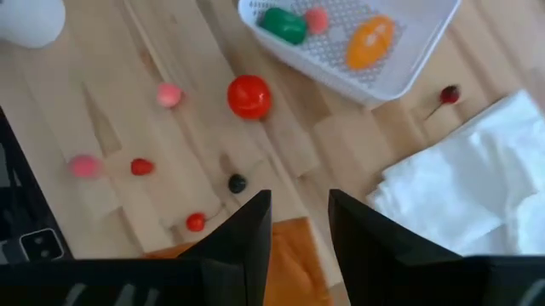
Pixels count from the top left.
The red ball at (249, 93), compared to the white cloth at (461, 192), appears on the left side in the image.
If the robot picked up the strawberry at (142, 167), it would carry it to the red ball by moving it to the right in the frame.
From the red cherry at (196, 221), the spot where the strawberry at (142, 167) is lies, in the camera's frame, 71 mm left, 69 mm up and 5 mm forward.
